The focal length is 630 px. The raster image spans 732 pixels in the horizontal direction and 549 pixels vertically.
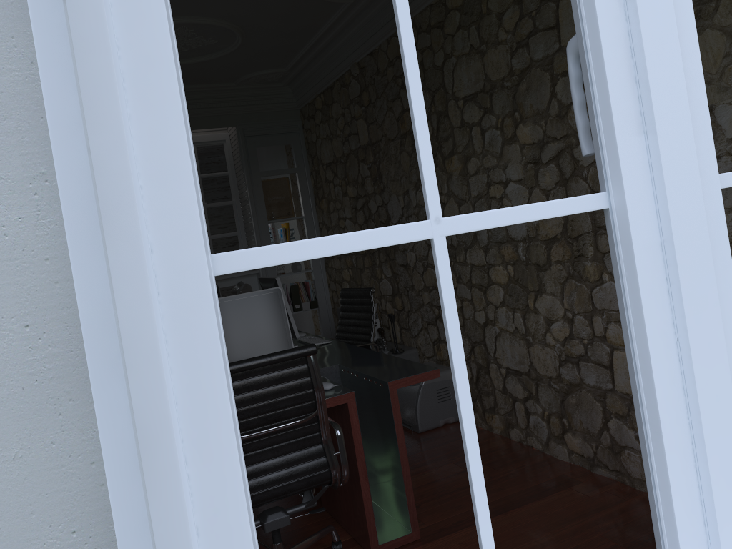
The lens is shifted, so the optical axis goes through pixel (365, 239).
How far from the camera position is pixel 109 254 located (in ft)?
1.88

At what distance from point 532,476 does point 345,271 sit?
307 cm

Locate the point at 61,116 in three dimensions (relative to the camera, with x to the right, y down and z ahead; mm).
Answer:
(-271, -109, 565)

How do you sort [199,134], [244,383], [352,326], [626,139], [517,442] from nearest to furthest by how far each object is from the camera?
[626,139]
[244,383]
[517,442]
[352,326]
[199,134]

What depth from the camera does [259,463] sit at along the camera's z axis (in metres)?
2.43

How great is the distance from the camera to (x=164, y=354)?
59cm

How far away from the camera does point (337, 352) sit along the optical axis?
375 cm

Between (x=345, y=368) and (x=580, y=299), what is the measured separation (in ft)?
4.09

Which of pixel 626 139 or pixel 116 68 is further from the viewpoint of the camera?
pixel 626 139

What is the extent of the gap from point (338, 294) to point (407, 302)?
1520 mm

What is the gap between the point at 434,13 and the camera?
3994 millimetres

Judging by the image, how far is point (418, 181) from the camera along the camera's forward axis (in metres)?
4.51

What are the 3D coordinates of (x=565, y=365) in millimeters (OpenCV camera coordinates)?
(1058, 672, 3362)

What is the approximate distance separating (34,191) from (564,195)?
285 cm

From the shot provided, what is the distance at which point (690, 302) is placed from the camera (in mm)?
858

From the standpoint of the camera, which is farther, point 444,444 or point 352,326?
point 352,326

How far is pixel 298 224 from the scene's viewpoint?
7.20 metres

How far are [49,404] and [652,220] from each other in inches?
30.4

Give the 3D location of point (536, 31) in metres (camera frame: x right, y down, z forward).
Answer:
(0.86, -1.04, 3.18)

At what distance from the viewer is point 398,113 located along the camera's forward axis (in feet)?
15.2

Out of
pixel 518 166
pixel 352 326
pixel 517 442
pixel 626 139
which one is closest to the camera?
pixel 626 139

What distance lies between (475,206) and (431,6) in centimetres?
131

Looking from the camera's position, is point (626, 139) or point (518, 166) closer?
point (626, 139)
